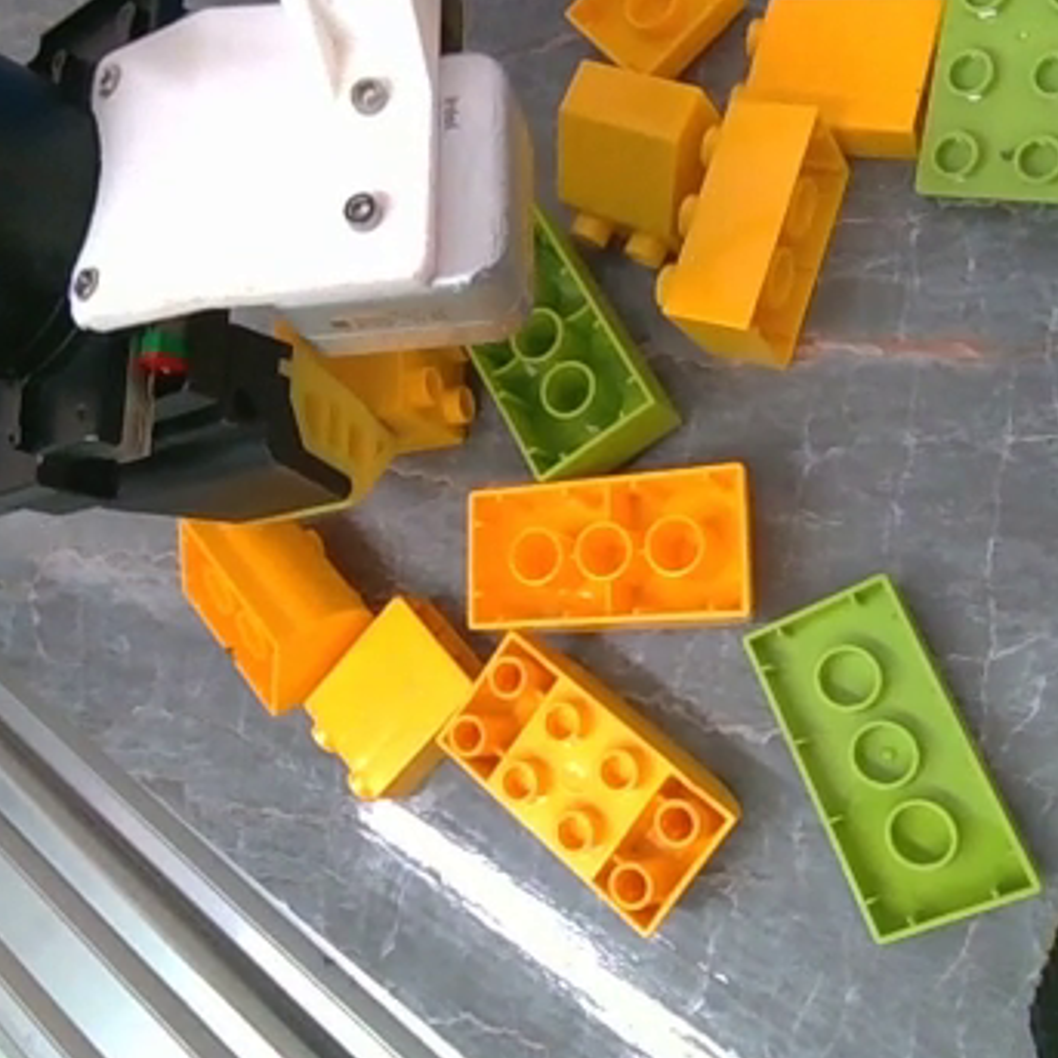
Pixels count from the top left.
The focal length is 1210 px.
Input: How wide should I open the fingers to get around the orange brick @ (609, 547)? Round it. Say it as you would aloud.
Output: Three centimetres
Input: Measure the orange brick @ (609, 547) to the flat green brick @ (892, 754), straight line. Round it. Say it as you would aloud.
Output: Seven centimetres
